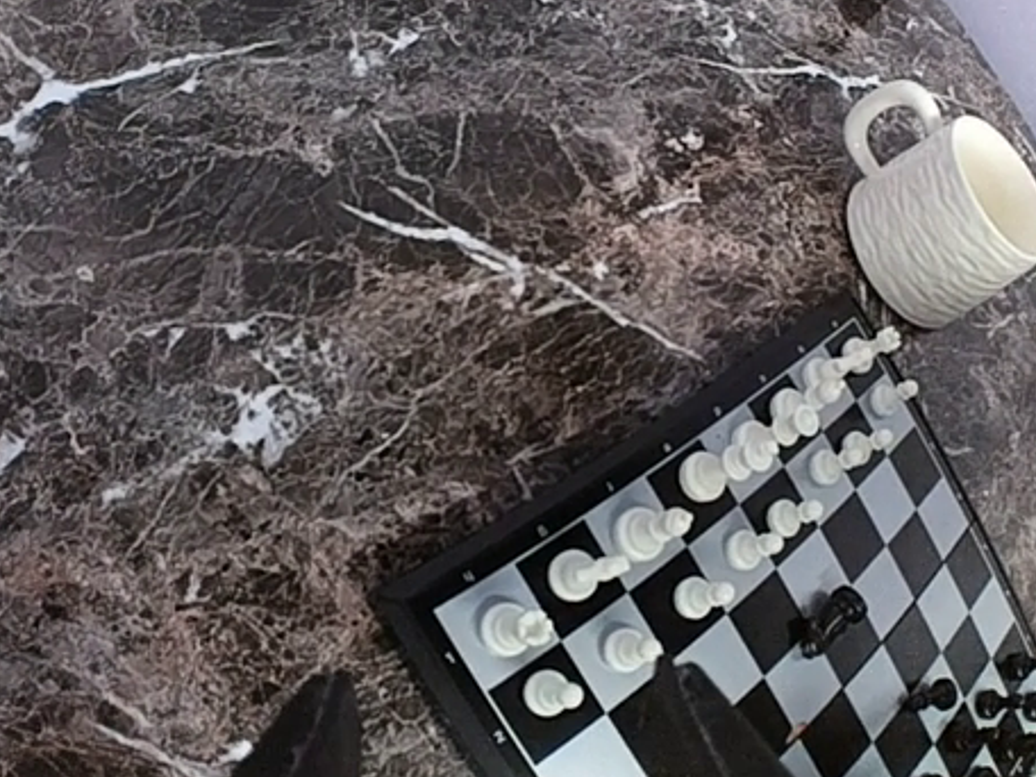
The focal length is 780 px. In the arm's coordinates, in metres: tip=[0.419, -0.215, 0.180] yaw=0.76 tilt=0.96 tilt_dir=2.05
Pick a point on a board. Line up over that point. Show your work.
Board: at (898, 537)
Spot straight below the gripper: (316, 680)
Offset right in the picture: about 0.257 m
Offset up in the picture: about 0.051 m
Picture right, in the arm's axes = (cos(yaw), sin(yaw)) = (cos(0.76), sin(0.76)) = (0.725, 0.689)
Picture up, in the arm's axes = (-sin(yaw), cos(yaw)) = (-0.689, 0.725)
Move = offset right * picture right + offset up * picture up = 0.257 * (0.725, 0.689) + 0.051 * (-0.689, 0.725) = (0.151, 0.214) m
New position = tip + move = (0.419, -0.215) + (0.151, 0.214) = (0.570, -0.001) m
Length of the move = sqrt(0.151^2 + 0.214^2) = 0.262 m
Already lined up (within 0.02 m)? 0.262 >= 0.02, so no
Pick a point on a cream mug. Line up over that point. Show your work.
Cream mug: at (948, 219)
Spot straight below the gripper: (316, 680)
Offset right in the picture: about 0.284 m
Offset up in the picture: about 0.200 m
Picture right, in the arm's axes = (cos(yaw), sin(yaw)) = (cos(0.76), sin(0.76)) = (0.725, 0.689)
Picture up, in the arm's axes = (-sin(yaw), cos(yaw)) = (-0.689, 0.725)
Move = offset right * picture right + offset up * picture up = 0.284 * (0.725, 0.689) + 0.200 * (-0.689, 0.725) = (0.068, 0.341) m
New position = tip + move = (0.419, -0.215) + (0.068, 0.341) = (0.487, 0.126) m
Length of the move = sqrt(0.068^2 + 0.341^2) = 0.348 m
Already lined up (within 0.02 m)? 0.348 >= 0.02, so no
